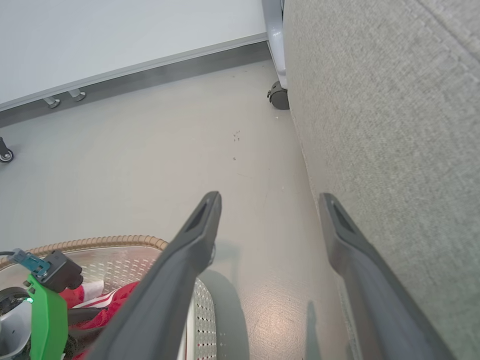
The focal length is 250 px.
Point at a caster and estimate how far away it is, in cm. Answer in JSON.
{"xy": [280, 97], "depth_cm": 53.1}
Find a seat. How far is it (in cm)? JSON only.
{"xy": [440, 150], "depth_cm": 9.1}
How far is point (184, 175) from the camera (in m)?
0.500
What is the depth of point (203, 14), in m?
0.545
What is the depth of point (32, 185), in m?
0.568
